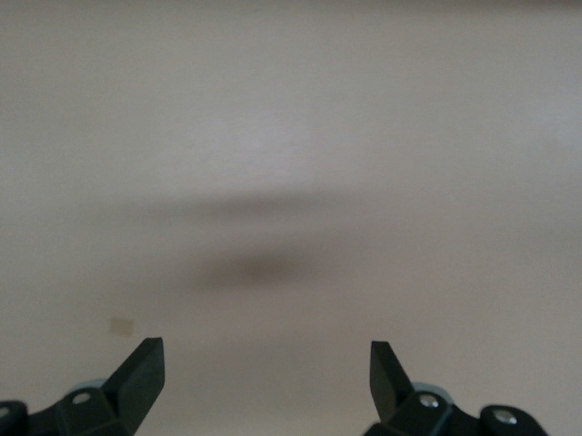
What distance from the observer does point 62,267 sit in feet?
1.511

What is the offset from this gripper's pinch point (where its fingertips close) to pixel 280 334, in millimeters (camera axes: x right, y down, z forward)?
(-7, 104, 335)

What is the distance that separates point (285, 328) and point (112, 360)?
242mm

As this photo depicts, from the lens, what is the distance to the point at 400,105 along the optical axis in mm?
476

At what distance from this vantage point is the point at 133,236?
0.463m

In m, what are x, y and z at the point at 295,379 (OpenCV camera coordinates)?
(0.003, 0.233, 0.510)

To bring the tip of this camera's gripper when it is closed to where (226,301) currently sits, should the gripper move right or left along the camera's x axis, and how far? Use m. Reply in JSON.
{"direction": "left", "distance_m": 0.081}

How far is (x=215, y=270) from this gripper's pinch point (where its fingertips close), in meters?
0.330

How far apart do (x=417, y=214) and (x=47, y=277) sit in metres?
0.509

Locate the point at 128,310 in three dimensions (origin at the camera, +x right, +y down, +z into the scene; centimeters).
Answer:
(-22.3, 12.3, 47.4)

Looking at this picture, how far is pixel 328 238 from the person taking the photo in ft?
1.604

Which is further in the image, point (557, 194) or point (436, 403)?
point (557, 194)

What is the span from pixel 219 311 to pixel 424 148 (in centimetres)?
36.2

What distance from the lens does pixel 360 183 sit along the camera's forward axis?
1.588 feet

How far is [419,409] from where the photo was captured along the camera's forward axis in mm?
100

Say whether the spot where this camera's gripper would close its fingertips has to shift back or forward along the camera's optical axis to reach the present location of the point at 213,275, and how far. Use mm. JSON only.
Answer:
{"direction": "forward", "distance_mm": 316}

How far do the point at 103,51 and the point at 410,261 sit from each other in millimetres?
491

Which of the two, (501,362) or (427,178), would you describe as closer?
(427,178)

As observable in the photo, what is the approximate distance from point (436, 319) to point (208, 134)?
417 millimetres

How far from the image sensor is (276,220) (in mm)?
479

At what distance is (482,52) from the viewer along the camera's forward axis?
47.8 cm

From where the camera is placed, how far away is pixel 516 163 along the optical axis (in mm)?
503

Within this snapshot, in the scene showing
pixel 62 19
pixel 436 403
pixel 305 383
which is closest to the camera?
pixel 436 403

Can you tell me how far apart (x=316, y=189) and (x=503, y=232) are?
0.285 m

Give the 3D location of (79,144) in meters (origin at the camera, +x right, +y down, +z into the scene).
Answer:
(-0.271, -0.095, 0.443)

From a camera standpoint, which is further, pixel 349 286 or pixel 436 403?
pixel 349 286

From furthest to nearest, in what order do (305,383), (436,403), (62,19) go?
(305,383) > (62,19) > (436,403)
